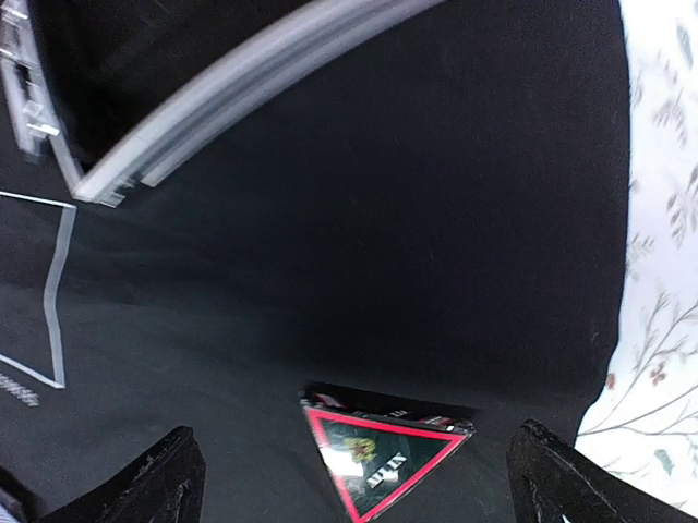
Input: How far away from the viewer does the red-edged black triangle marker at (x=376, y=457) sit (cm)?
Output: 12.7 cm.
Input: How far do I need to slide sideways to line up with the red-edged black triangle marker at (x=376, y=457) (cm)?
Output: Right 0.9 cm.
